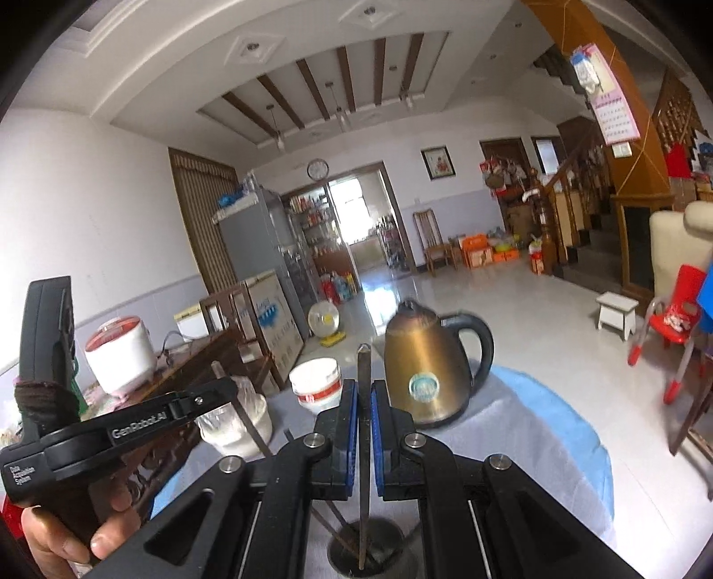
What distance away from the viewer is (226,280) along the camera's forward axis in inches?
106.52

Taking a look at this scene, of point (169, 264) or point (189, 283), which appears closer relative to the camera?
point (169, 264)

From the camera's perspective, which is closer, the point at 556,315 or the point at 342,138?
the point at 556,315

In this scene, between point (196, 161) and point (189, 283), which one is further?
point (196, 161)

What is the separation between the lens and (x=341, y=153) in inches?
158.61

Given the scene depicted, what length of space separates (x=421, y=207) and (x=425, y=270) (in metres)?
1.080

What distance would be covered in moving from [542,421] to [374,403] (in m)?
0.413

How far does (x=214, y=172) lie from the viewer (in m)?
2.835

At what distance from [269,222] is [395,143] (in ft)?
9.020

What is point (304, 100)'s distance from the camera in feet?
8.343

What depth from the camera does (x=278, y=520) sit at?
47 mm

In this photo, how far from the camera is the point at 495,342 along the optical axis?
1.806 m

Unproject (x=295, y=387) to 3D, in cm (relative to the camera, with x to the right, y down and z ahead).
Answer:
(-14.6, 16.4, 58.7)

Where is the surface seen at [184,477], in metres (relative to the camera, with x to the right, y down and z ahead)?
(-0.426, 0.393, 0.471)

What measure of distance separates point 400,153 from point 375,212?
3.728 feet

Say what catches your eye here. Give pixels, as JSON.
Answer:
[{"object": "rice cooker", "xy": [120, 352]}]

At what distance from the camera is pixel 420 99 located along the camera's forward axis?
3152 millimetres

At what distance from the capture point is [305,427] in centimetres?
58.8
